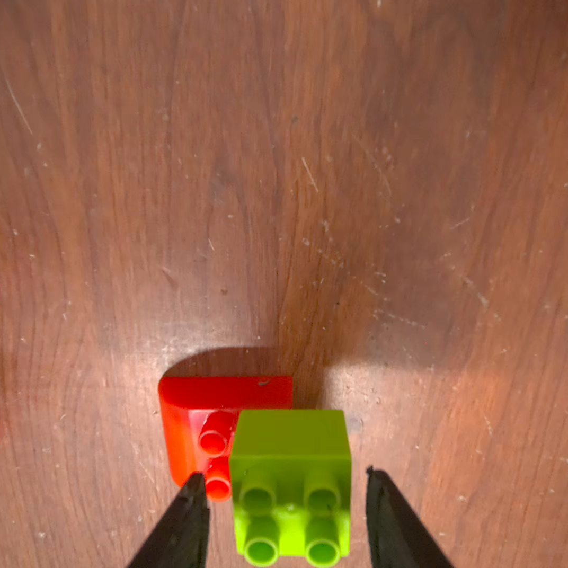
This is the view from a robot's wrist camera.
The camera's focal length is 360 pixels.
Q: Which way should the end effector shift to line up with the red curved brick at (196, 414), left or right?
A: The answer is left.
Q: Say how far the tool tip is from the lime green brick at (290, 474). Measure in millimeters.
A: Approximately 11 mm.
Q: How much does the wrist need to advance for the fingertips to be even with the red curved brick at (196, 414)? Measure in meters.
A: 0.023 m more.
